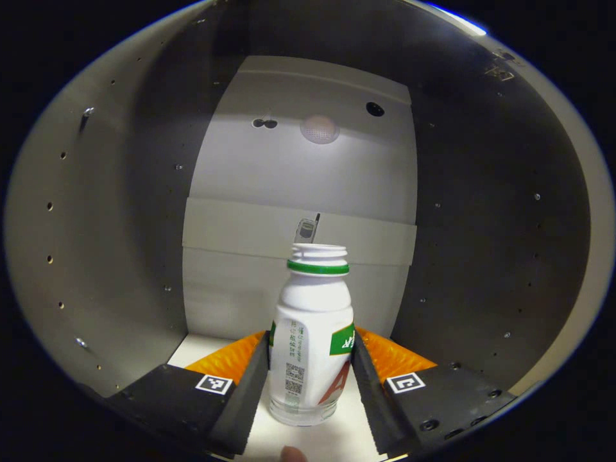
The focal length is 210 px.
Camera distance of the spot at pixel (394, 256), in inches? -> 11.3 in from the camera.
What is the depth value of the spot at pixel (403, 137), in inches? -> The spot at pixel (403, 137) sits about 11.6 in away.
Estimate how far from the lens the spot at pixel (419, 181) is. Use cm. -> 29.4 cm.
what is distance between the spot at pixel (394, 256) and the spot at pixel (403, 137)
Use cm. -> 23.0 cm or so.
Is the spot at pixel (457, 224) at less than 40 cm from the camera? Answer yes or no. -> yes
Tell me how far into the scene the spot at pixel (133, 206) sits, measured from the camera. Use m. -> About 0.130 m.
